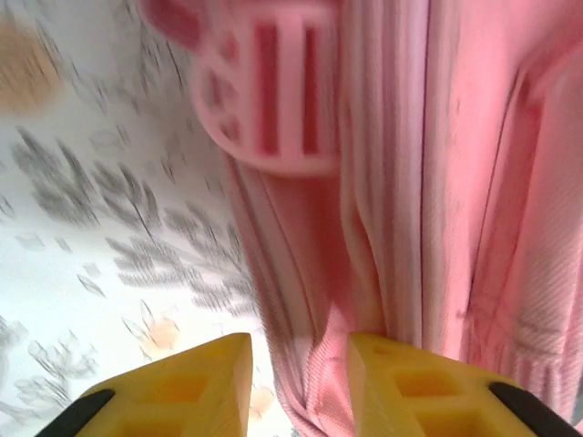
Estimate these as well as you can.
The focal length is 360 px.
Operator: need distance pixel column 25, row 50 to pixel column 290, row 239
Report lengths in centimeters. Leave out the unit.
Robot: 9.9
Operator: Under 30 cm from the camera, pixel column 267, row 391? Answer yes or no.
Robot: Yes
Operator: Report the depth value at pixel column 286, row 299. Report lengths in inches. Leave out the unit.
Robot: 3.8
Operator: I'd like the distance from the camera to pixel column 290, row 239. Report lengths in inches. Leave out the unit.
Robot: 3.7
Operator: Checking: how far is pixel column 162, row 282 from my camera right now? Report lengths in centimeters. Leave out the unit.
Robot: 13.7
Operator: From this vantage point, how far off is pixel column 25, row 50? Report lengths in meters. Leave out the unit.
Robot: 0.107
